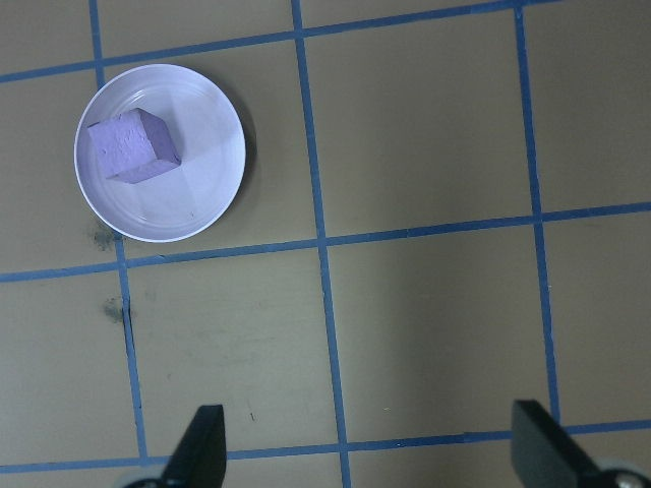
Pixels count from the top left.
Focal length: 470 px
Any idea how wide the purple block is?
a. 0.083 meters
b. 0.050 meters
a.
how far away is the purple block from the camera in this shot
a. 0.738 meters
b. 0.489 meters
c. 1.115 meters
b.
